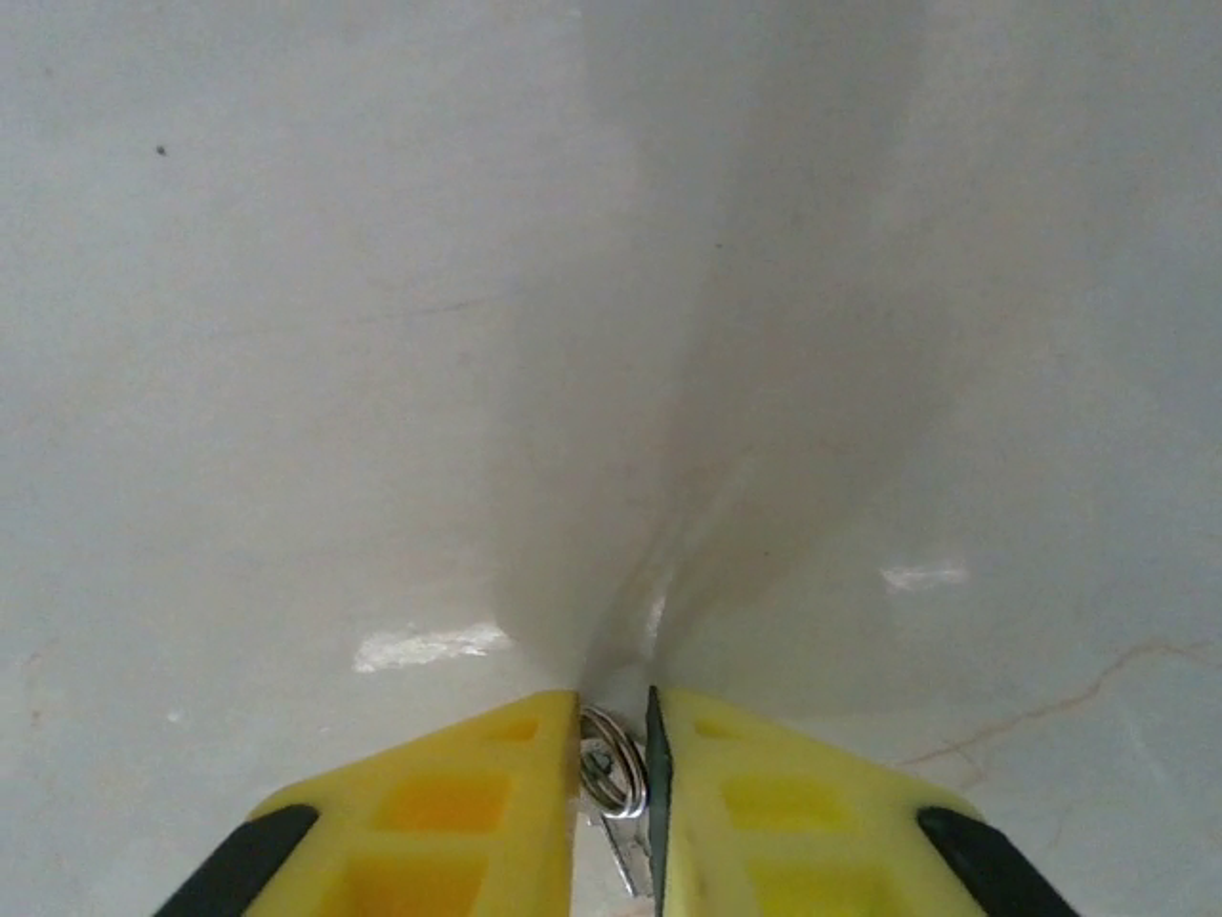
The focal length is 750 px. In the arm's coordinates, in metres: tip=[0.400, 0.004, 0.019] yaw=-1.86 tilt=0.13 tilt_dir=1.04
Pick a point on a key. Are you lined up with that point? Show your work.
Key: at (608, 767)
Going straight down, the gripper lands at: (620, 711)
Gap right in the picture: about -0.001 m
Gap up in the picture: about -0.010 m
Picture right, in the arm's axes = (cos(yaw), sin(yaw)) = (cos(-1.86), sin(-1.86)) = (-0.285, -0.958)
Picture up, in the arm's axes = (-sin(yaw), cos(yaw)) = (0.958, -0.285)
Move = gap right * picture right + gap up * picture up = -0.001 * (-0.285, -0.958) + (-0.010) * (0.958, -0.285) = (-0.009, 0.004) m
Target = tip + move = (0.400, 0.004) + (-0.009, 0.004) = (0.391, 0.008) m
Length of the move = sqrt((-0.009)^2 + 0.004^2) = 0.010 m
Lined up (within 0.02 m)? 0.010 < 0.02, so yes
